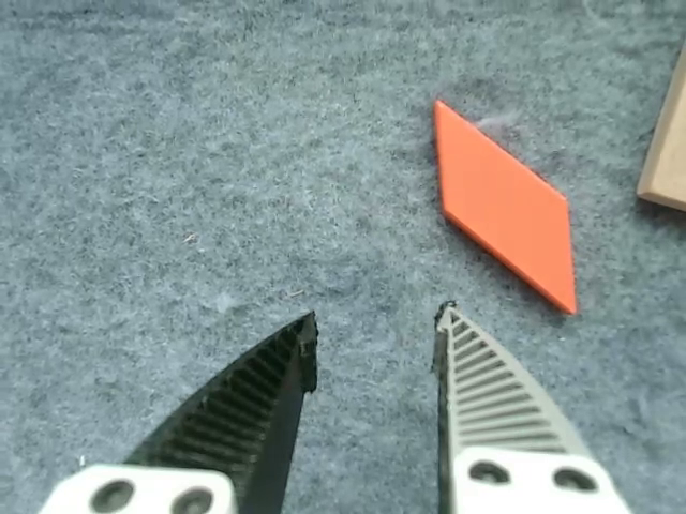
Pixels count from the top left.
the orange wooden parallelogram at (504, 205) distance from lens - 5.6in
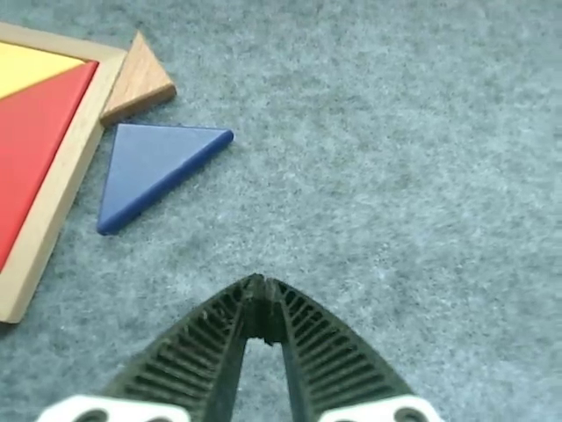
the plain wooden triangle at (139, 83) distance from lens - 6.7in
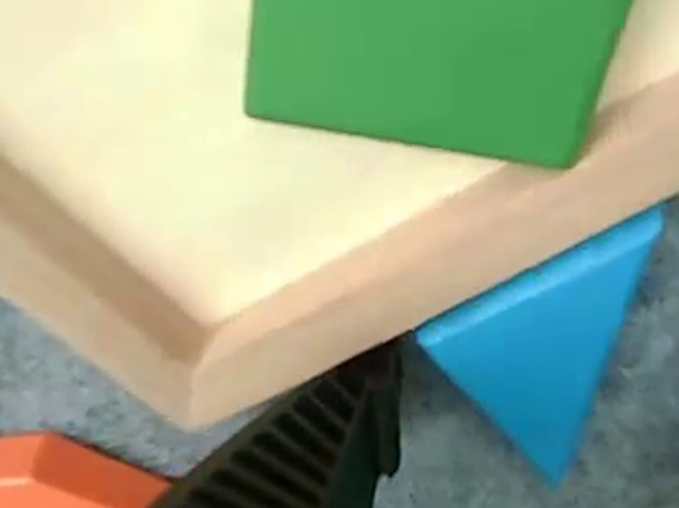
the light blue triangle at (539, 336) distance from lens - 4.1in
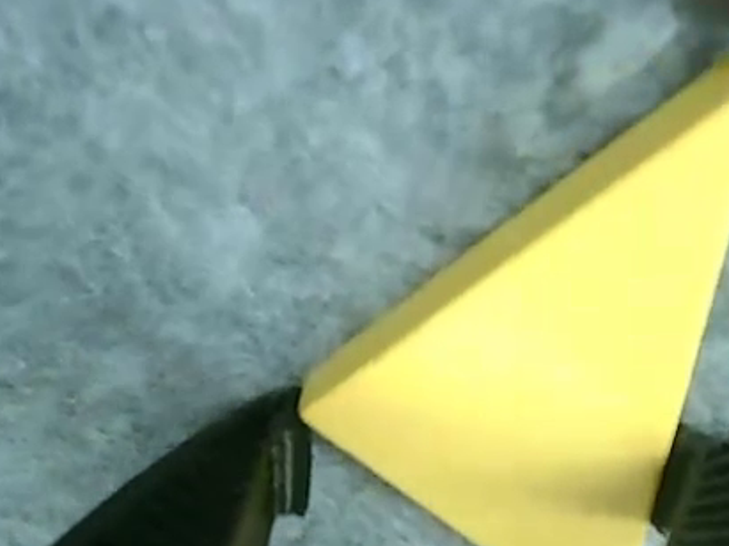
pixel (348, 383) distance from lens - 4.0in
